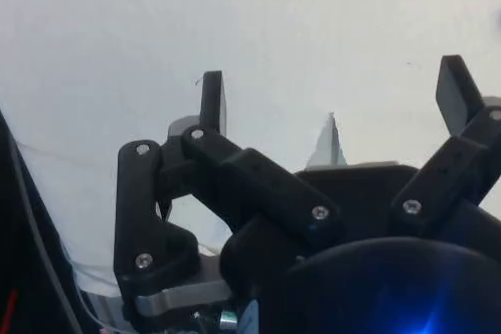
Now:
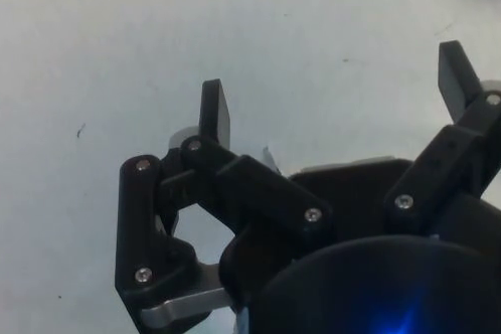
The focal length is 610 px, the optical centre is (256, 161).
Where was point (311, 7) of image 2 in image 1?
[398, 25]
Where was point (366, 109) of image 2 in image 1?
[410, 96]
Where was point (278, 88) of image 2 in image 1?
[355, 73]
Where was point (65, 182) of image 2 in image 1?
[173, 114]
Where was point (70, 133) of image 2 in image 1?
[191, 81]
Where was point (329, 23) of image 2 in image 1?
[406, 37]
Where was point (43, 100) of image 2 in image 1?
[180, 55]
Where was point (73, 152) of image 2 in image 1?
[188, 94]
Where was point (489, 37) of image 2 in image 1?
out of view
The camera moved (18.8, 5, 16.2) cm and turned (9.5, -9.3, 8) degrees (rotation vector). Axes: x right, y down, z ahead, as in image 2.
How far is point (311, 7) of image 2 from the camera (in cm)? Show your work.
In image 1: (398, 25)
Lens distortion: small
With the camera's turn undone = (398, 25) rotated by (-9.5, 9.3, -8) degrees = (488, 98)
Shift in x = 488 - 311 = 177 px
Pixels from centre = 488 - 256 = 232 px
Depth = (focal length × move right - pixels from centre × move ahead) / shift = (610 × 18.8 - 232 × 16.2) / 177 = (11468 - 3758.4) / 177 = 7709.6 / 177 = 43.6 cm
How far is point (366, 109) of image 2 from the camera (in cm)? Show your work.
In image 1: (410, 96)
Lens distortion: small
With the camera's turn undone = (410, 96) rotated by (-9.5, 9.3, -8) degrees = (515, 168)
Shift in x = 515 - 366 = 149 px
Pixels from centre = 515 - 256 = 259 px
Depth = (focal length × move right - pixels from centre × move ahead) / shift = (610 × 18.8 - 259 × 16.2) / 149 = (11468 - 4195.8) / 149 = 7272.2 / 149 = 48.8 cm
